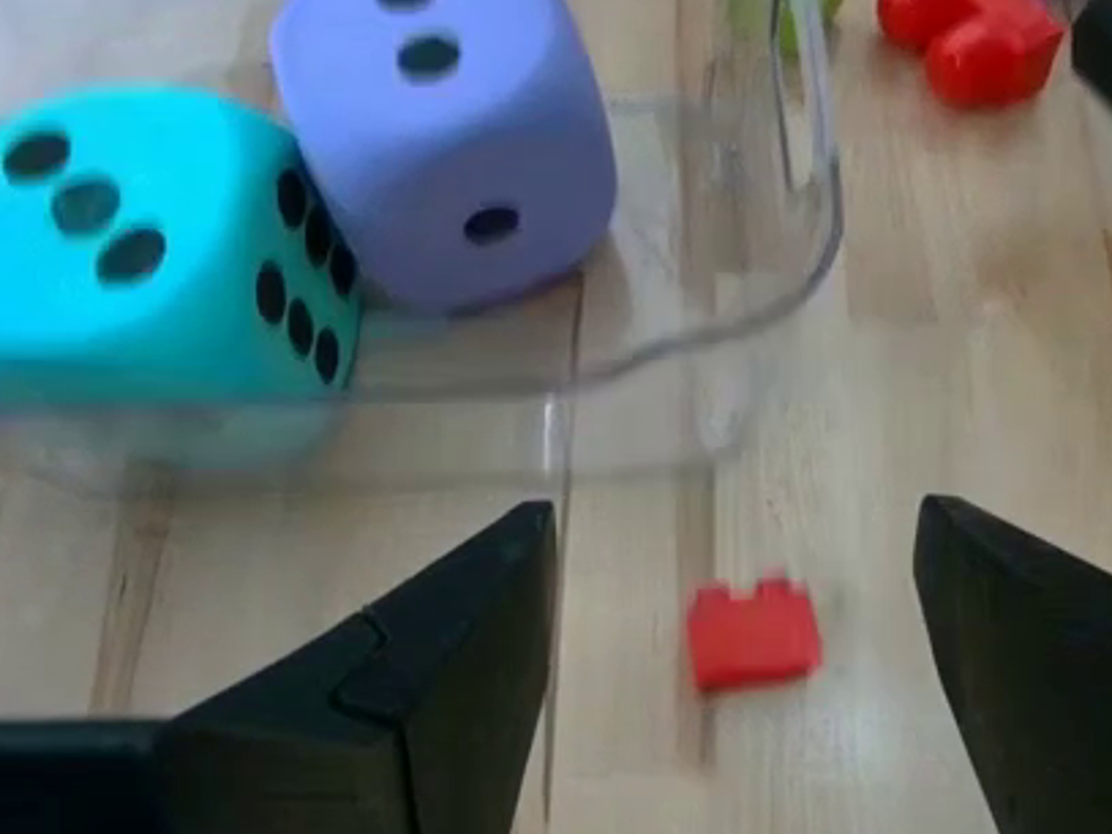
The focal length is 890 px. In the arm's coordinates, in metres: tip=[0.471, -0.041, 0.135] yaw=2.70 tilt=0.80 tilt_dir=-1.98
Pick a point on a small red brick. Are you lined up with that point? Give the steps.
Small red brick: pixel (753, 636)
Spot straight below the gripper: (719, 667)
Offset right in the picture ≈ 0.009 m
Offset up in the picture ≈ 0.007 m
Picture right, in the arm's axes = (cos(yaw), sin(yaw)) = (cos(2.70), sin(2.70)) = (-0.904, 0.427)
Picture up, in the arm's axes = (-sin(yaw), cos(yaw)) = (-0.427, -0.904)
Move = offset right * picture right + offset up * picture up = 0.009 * (-0.904, 0.427) + 0.007 * (-0.427, -0.904) = (-0.011, -0.002) m
Goal = tip + move = (0.471, -0.041) + (-0.011, -0.002) = (0.460, -0.043) m
Length of the move = sqrt((-0.011)^2 + (-0.002)^2) = 0.011 m
Lined up (within 0.02 m)? 0.011 < 0.02, so yes
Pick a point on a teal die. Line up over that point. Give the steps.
Teal die: pixel (126, 249)
Spot straight below the gripper: (719, 667)
Offset right in the picture ≈ -0.139 m
Offset up in the picture ≈ 0.088 m
Picture right, in the arm's axes = (cos(yaw), sin(yaw)) = (cos(2.70), sin(2.70)) = (-0.904, 0.427)
Picture up, in the arm's axes = (-sin(yaw), cos(yaw)) = (-0.427, -0.904)
Move = offset right * picture right + offset up * picture up = -0.139 * (-0.904, 0.427) + 0.088 * (-0.427, -0.904) = (0.088, -0.139) m
Goal = tip + move = (0.471, -0.041) + (0.088, -0.139) = (0.559, -0.180) m
Length of the move = sqrt(0.088^2 + (-0.139)^2) = 0.165 m
Lined up already (within 0.02 m)? 0.165 >= 0.02, so no
